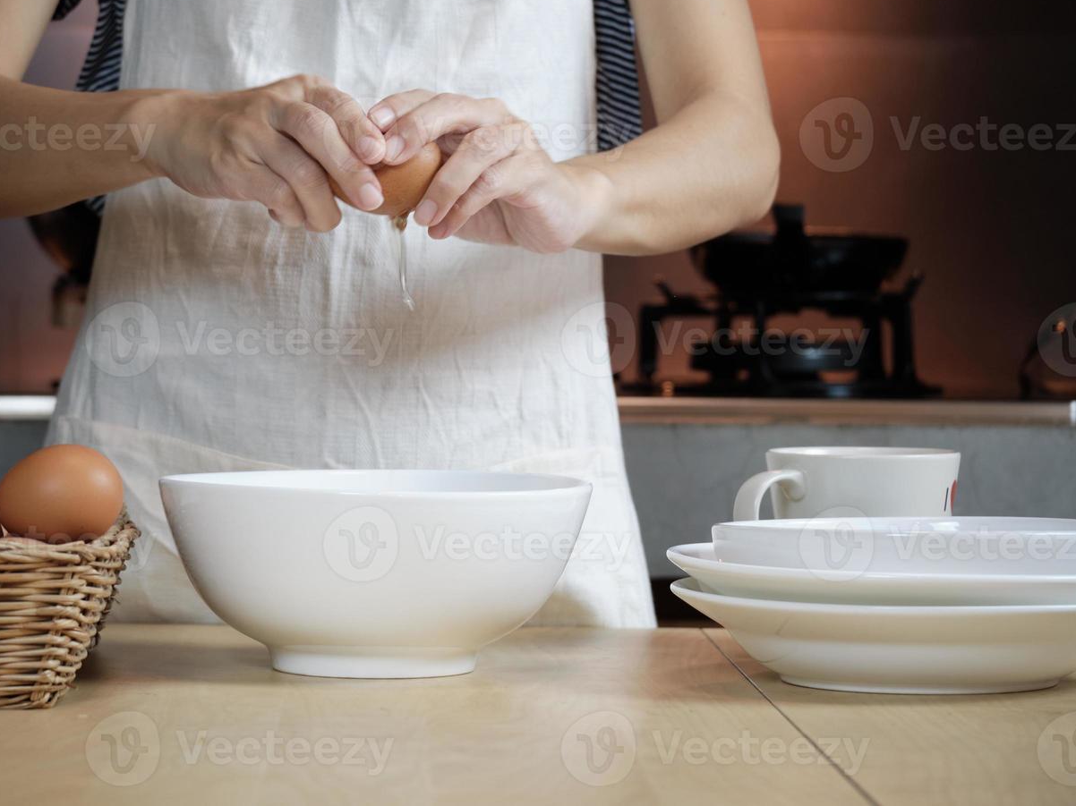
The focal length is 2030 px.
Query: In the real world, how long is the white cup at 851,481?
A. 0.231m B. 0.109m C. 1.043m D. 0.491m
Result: B
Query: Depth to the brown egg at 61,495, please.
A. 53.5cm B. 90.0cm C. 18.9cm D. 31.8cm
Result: B
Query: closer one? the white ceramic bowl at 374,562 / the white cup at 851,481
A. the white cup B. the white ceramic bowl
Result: B
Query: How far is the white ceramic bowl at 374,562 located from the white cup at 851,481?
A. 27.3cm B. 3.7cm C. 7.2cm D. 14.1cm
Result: A
